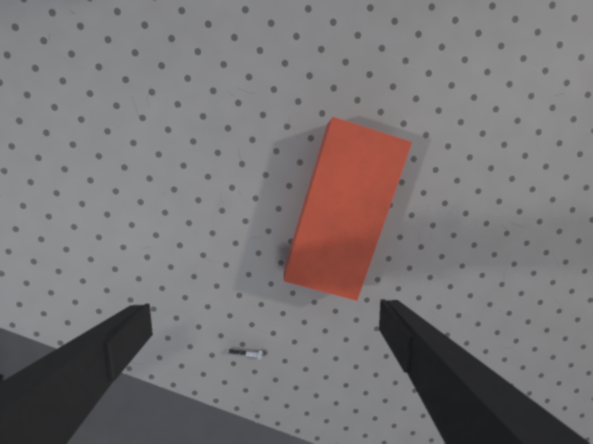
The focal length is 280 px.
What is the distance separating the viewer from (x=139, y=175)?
200mm

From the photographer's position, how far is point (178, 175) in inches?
7.93

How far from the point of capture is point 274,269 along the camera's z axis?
0.215m

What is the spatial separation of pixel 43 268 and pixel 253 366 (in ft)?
0.582

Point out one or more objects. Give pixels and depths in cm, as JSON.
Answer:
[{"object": "bolt", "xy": [246, 352], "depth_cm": 22.1}, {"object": "block", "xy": [345, 208], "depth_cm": 18.2}]

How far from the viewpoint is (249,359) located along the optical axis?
8.93 inches

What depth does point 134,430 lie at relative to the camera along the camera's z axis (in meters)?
0.996

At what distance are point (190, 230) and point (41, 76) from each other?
14.2 centimetres

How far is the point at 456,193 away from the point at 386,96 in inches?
3.51

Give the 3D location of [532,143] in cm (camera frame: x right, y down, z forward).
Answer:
(17.4, -5.8, 20.6)

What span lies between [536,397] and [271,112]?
1.068 ft

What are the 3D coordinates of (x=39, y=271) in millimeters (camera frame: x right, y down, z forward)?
(-194, 37, 210)

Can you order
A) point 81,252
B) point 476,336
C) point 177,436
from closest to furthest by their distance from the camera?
point 81,252
point 476,336
point 177,436

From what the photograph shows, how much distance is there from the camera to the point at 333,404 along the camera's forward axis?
9.30 inches

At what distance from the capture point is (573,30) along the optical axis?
194 mm

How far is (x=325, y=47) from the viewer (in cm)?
19.1

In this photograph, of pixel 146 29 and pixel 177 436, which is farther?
pixel 177 436

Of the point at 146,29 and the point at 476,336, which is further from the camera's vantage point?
the point at 476,336
